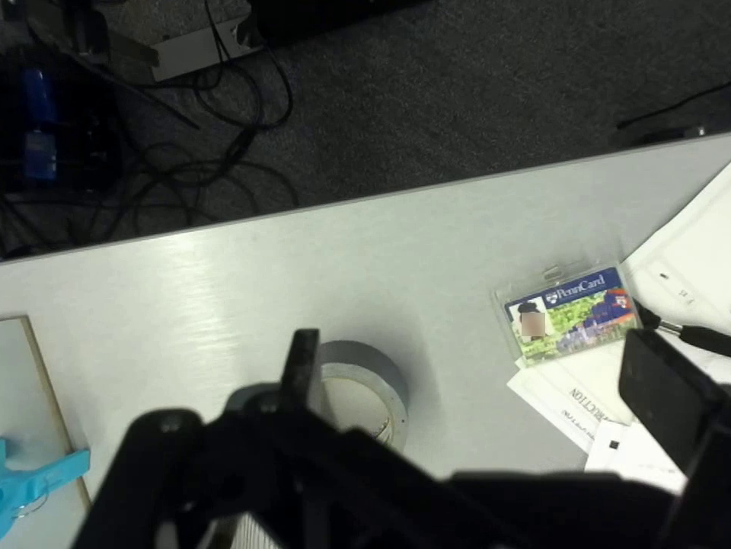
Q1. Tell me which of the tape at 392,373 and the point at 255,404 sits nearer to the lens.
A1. point at 255,404

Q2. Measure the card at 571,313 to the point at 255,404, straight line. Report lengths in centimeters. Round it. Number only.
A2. 35

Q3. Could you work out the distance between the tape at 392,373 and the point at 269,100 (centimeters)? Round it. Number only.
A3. 84

